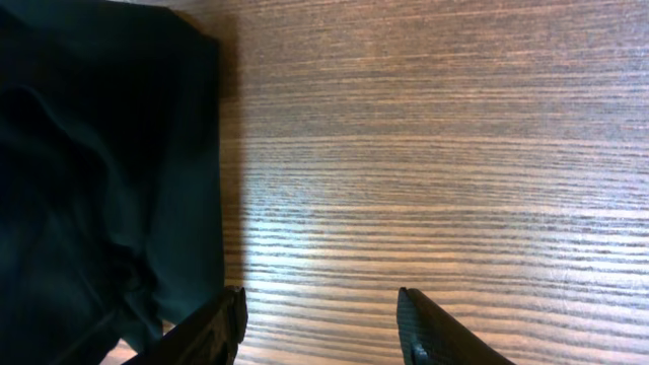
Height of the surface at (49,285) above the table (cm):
2.6
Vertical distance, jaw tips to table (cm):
7.1
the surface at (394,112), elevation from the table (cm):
0.0
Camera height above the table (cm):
14.5
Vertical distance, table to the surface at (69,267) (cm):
2.1
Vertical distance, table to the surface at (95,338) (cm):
2.6
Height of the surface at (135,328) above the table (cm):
1.7
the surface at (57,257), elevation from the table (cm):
2.1
